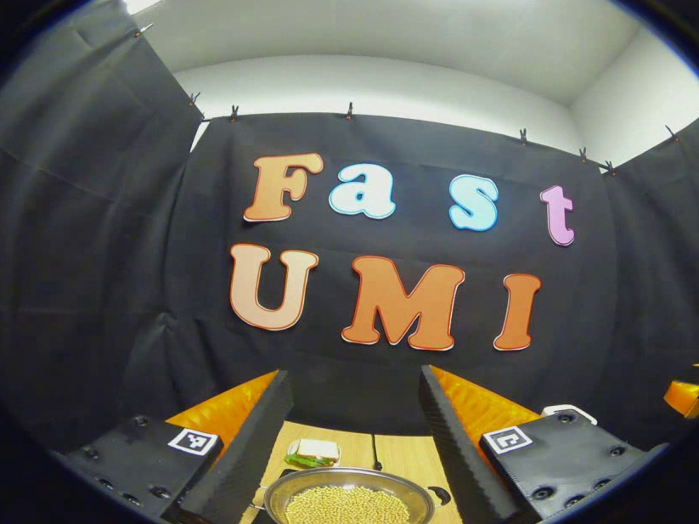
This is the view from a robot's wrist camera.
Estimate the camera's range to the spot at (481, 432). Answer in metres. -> Around 0.071 metres
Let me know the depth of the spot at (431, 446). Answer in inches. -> Around 24.8 inches
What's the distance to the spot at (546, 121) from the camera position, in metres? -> Around 1.393 metres
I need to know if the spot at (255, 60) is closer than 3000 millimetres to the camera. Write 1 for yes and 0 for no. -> 1
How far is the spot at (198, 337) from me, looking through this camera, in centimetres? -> Around 88.2 centimetres
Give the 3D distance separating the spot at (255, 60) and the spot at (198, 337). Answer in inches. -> Around 97.4 inches
